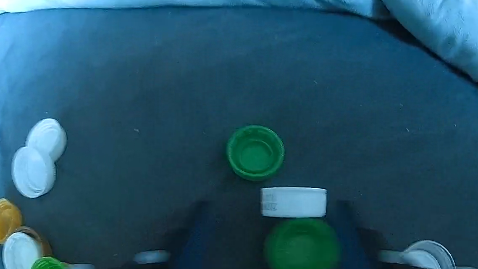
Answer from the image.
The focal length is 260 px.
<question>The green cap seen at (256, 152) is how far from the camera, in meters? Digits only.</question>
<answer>0.151</answer>
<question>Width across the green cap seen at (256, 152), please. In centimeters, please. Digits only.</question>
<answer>3.2</answer>
